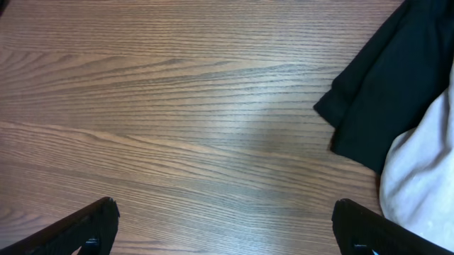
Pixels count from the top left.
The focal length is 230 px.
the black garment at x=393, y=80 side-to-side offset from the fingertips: right by 19 cm
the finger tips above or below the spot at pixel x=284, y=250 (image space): above
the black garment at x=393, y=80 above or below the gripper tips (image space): above
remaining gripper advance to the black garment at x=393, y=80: 19 cm
